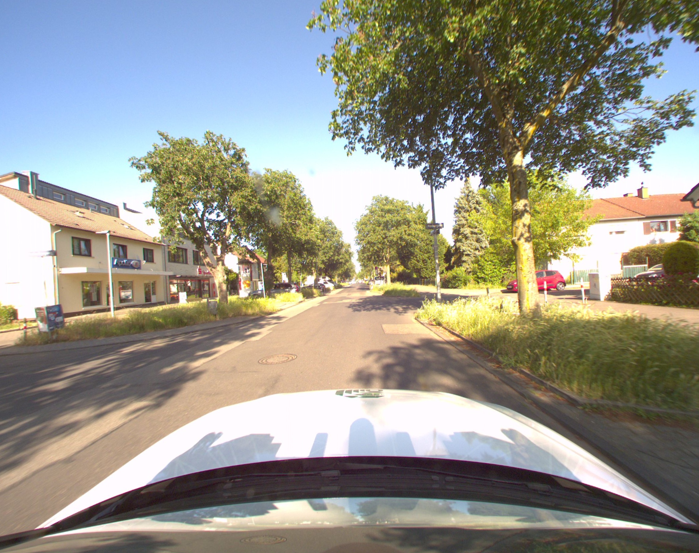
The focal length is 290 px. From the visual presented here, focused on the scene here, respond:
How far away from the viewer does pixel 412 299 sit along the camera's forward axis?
19085 millimetres

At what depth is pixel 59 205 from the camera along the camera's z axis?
23.8 m

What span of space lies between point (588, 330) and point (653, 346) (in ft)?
2.28

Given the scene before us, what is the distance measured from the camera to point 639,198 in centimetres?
3039

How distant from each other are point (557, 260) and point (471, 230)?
16083mm

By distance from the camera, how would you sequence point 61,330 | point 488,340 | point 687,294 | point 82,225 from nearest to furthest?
1. point 488,340
2. point 687,294
3. point 61,330
4. point 82,225

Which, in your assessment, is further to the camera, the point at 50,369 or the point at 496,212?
the point at 496,212

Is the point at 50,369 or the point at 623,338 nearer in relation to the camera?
the point at 623,338

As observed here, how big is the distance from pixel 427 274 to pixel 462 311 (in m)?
35.4

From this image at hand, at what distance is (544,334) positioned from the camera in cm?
454

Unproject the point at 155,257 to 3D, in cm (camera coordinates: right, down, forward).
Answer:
(-1936, -184, 2973)

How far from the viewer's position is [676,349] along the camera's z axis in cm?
346

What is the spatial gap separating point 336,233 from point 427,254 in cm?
1732

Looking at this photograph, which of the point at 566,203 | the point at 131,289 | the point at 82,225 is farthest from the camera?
the point at 131,289

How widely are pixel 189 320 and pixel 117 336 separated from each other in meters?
2.42

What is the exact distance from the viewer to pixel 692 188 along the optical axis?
389 inches

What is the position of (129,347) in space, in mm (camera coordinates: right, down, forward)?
(-6504, 2080, 8817)

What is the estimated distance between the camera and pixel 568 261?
27.6 metres

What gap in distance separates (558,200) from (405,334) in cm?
1886

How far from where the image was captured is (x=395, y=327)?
30.3 ft

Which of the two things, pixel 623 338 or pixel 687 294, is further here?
pixel 687 294

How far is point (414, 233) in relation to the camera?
34.1 metres

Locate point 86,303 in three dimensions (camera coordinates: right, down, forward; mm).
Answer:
(-21157, 2183, 24093)
